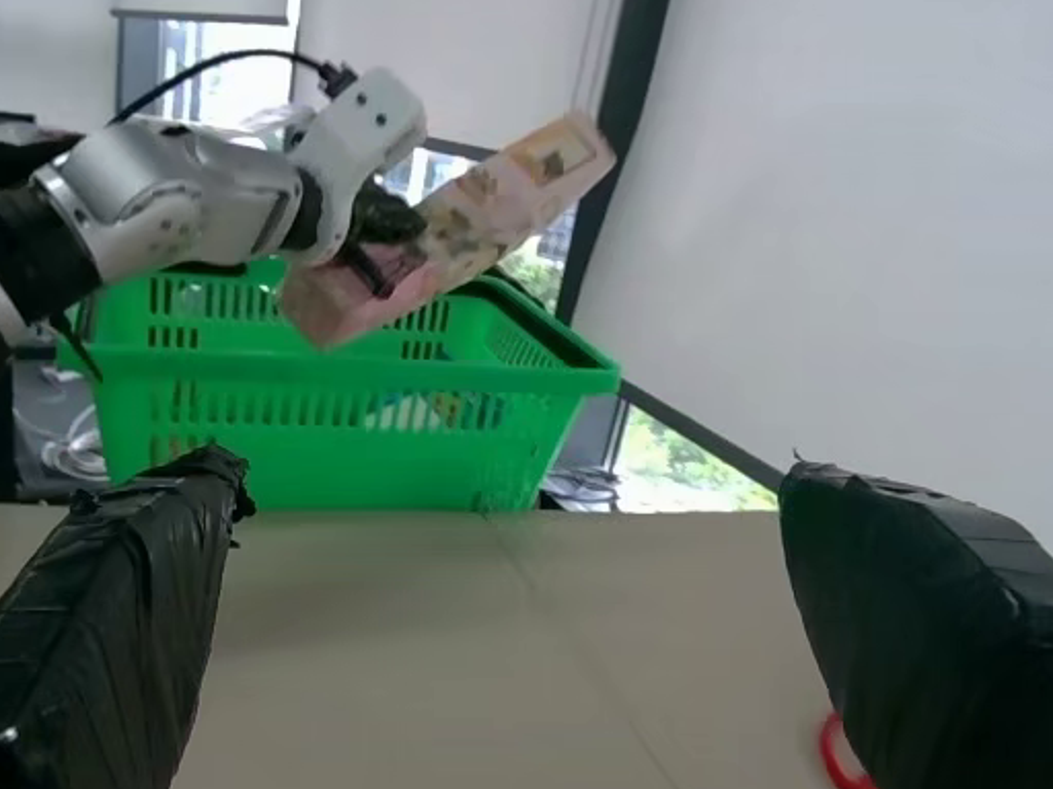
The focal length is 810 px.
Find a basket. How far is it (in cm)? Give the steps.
Position in the image: (439, 414)
Opposite edges: (94, 383), (613, 388)
Size in pixels = sqrt((613 - 94)^2 + (388 - 383)^2) = 519 px
Actual size ≈ 37.4 cm
Distance from the camera = focal length * actual size / size in pixels = 810 * 37.4 / 519 = 58.4 cm
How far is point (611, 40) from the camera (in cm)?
108.7
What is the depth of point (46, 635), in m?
0.061
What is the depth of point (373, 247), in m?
0.493
